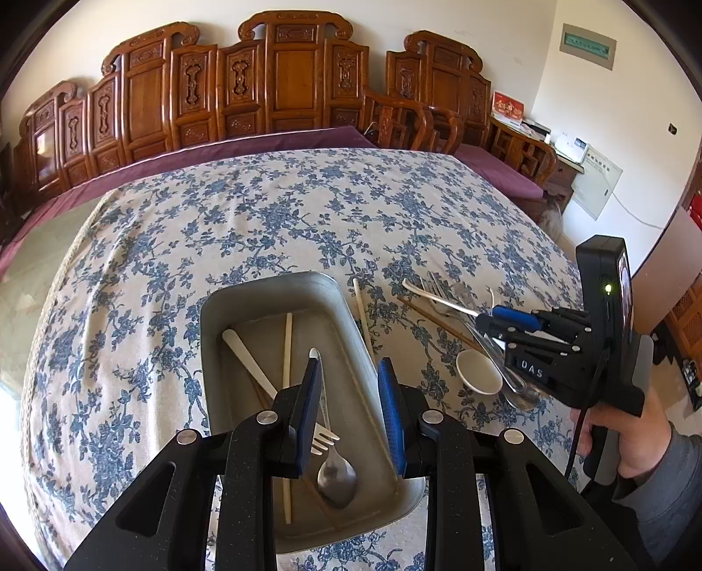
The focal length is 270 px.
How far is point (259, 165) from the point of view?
1.670 ft

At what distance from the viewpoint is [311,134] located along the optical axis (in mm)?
1000

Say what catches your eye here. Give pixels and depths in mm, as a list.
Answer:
- tablecloth (272,211): 395 mm
- fork (327,433): 197 mm
- spoon (337,477): 174 mm
- tray (259,290): 237 mm
- small dish (478,371): 244 mm

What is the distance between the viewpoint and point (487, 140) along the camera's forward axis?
1.293 m

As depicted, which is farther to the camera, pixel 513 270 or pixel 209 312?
pixel 513 270

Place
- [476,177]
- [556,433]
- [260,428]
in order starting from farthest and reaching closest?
[476,177] → [556,433] → [260,428]

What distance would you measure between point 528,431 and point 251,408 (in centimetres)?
27.3

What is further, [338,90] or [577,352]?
[338,90]

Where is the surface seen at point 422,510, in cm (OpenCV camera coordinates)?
(5.8, 17.1, 16.4)

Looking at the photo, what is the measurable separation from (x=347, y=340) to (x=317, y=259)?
5.08 inches

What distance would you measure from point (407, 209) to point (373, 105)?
0.873m

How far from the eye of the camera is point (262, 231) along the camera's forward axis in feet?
1.180

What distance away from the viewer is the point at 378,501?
16.8cm

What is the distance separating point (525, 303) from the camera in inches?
13.01

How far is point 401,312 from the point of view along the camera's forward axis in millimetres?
294

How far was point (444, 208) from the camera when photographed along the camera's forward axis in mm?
468

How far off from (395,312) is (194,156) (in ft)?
3.369

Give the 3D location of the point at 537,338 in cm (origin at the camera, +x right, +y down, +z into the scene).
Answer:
(15.0, 3.2, 17.8)
